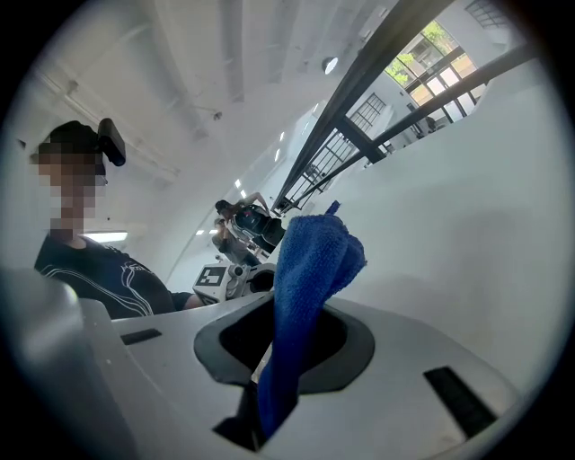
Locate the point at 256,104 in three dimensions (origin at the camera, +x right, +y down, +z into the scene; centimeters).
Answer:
(-95.0, -371.4, 318.2)

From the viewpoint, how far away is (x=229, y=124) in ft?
9.958

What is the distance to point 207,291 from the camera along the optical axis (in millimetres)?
204

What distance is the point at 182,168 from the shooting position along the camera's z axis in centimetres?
284.4

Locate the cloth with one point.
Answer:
[305, 288]

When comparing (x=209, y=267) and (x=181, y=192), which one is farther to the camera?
(x=181, y=192)

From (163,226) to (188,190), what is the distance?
1.148 m

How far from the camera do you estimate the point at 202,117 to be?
2.393 m

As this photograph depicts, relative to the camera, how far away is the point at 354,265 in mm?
85

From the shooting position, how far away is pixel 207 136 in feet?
9.482

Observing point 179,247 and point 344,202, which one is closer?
point 344,202

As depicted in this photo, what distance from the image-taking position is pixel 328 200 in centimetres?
58.6

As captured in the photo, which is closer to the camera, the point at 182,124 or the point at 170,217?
the point at 182,124

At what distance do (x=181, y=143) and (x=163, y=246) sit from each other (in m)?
2.670

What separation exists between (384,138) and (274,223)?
1.266 meters

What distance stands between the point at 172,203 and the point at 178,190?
1.196 feet

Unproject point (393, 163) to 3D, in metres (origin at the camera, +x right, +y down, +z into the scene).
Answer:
(0.281, -0.172, 0.288)

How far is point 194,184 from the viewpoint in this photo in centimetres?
312.6
